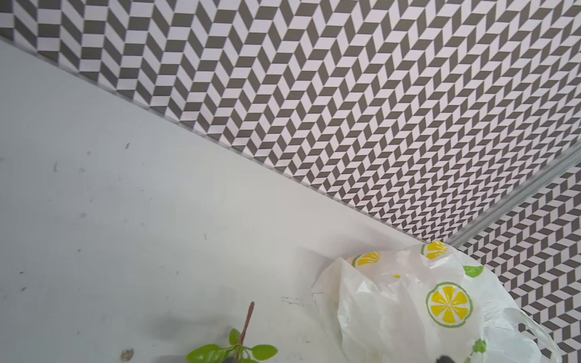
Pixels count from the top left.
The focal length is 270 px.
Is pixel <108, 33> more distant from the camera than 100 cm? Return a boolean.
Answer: False
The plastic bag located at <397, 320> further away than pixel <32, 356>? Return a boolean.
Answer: True
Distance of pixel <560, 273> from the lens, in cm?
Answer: 54.9 cm
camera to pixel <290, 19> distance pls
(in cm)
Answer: 45.5 cm
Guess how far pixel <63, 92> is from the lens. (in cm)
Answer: 45.4 cm
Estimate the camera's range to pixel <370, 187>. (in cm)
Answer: 66.5 cm
